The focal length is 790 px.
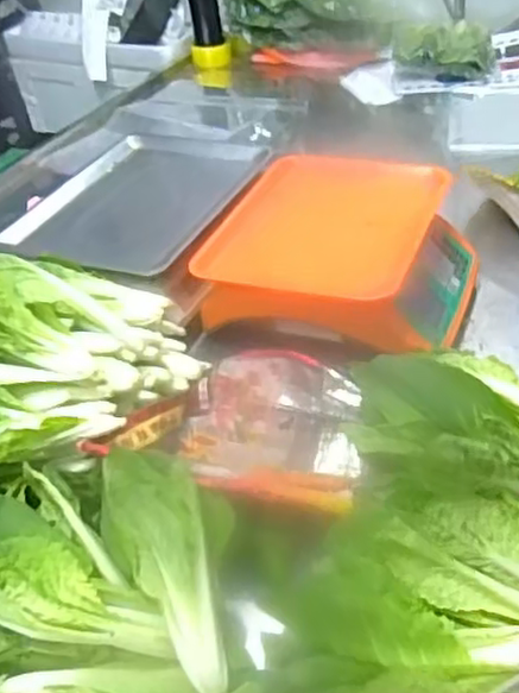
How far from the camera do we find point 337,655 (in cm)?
54.2

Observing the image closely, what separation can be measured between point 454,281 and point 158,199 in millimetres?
438

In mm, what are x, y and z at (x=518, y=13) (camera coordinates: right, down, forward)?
(508, -650, 1513)

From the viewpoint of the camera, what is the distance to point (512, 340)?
2.984ft

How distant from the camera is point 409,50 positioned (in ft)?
4.612

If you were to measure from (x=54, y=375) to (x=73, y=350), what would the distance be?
0.030 m

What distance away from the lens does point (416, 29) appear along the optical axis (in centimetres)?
148.0

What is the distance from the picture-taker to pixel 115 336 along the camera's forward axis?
790 mm

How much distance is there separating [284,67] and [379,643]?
134.2cm

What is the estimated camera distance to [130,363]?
31.60 inches

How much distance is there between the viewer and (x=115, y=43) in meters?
1.711

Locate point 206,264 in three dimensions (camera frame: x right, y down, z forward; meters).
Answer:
(-0.056, -0.089, 0.865)

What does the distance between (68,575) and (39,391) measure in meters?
0.193

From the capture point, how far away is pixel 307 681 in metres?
0.539

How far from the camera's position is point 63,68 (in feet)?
5.818

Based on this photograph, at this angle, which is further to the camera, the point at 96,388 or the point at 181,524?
the point at 96,388

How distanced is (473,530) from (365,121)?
1.182 meters

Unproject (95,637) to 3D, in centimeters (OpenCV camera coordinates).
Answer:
(-12.0, 21.5, 58.6)

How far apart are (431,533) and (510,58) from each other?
1162 mm
